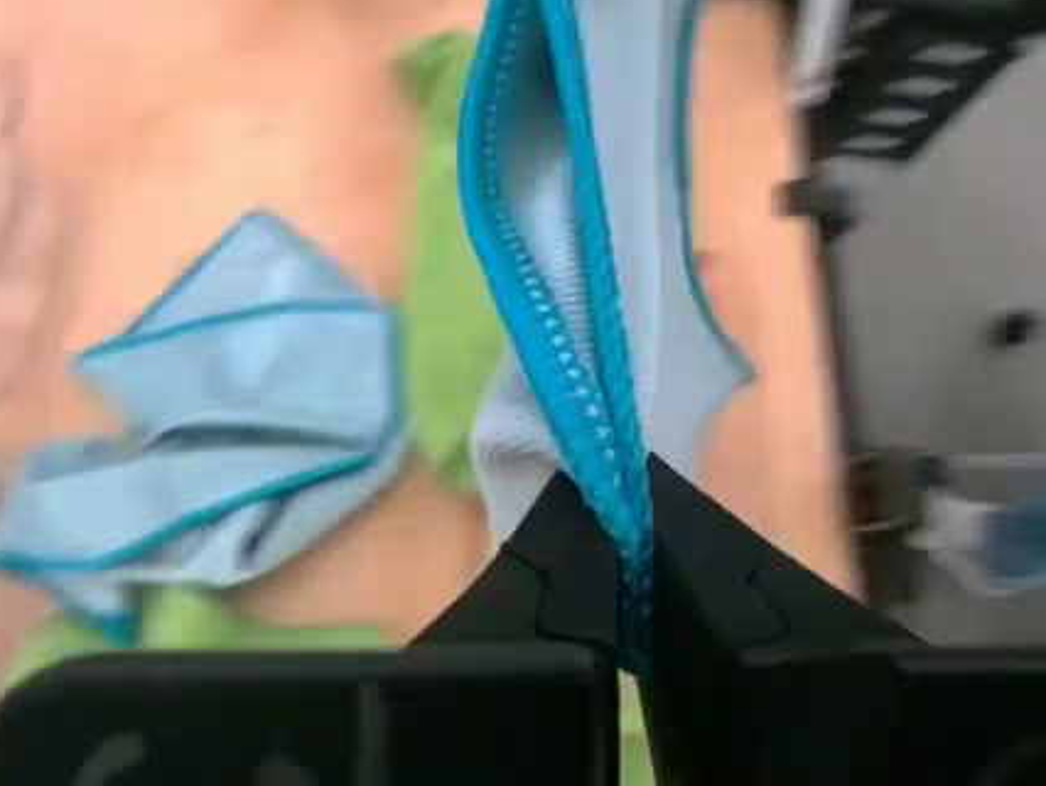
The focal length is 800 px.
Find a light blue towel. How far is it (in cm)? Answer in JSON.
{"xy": [249, 377], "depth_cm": 42.7}
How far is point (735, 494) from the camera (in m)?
0.475
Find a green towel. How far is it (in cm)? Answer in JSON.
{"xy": [450, 315], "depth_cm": 47.5}
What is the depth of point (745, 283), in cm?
52.9
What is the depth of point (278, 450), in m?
0.415
